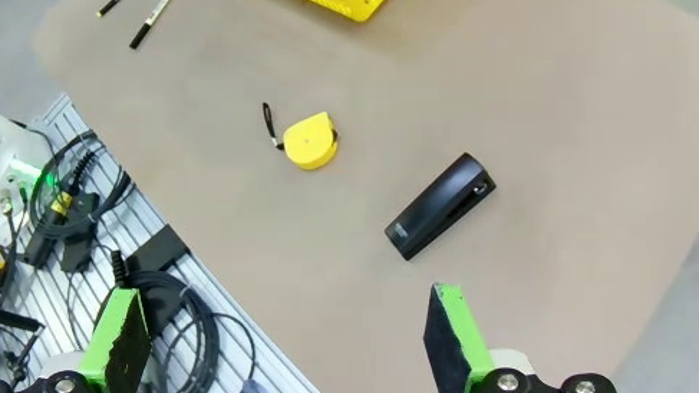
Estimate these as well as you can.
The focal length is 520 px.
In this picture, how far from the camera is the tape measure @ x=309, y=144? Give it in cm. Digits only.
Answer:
59
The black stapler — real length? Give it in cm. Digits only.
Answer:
11
